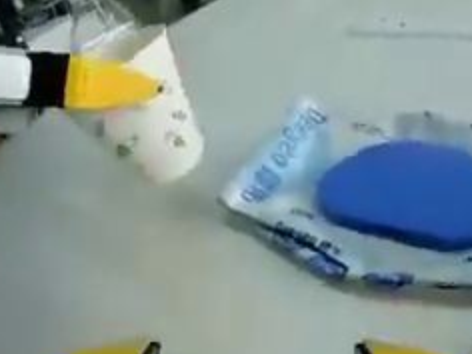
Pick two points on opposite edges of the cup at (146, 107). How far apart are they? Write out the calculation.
Real size ≈ 5.9 cm
Opposite edges: (88, 127), (185, 95)
Apparent size = sqrt((185 - 88)^2 + (127 - 95)^2) = 102 px
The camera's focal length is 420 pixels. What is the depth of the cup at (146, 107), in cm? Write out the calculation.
Depth = focal length * real size / apparent size = 420 * 5.9 / 102 = 24.3 cm
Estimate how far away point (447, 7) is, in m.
0.452
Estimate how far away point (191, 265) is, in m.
0.249
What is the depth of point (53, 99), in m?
0.183
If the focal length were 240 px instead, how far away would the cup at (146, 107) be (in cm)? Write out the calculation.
Depth = focal length * real size / apparent size = 240 * 5.9 / 102 = 13.9 cm
